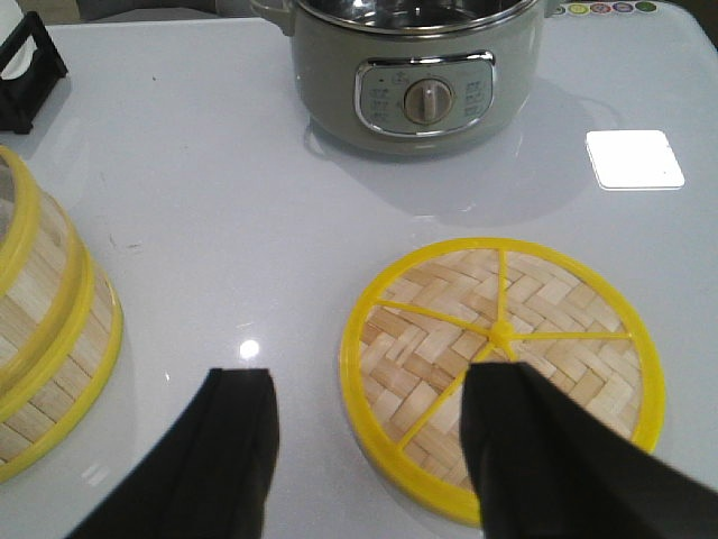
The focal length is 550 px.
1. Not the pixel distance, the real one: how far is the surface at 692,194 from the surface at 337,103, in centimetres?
about 33.4 cm
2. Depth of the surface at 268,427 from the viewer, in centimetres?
about 9.8 cm
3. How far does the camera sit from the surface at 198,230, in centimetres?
about 50.9 cm
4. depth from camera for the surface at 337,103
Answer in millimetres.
about 508 mm
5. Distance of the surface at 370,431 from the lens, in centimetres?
about 36.1 cm
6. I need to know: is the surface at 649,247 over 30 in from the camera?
no
